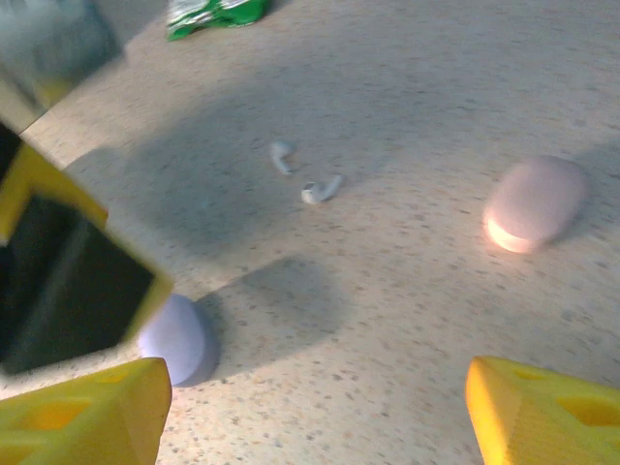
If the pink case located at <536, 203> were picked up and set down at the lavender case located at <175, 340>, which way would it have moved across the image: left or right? left
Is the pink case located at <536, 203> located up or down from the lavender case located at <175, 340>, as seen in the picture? up
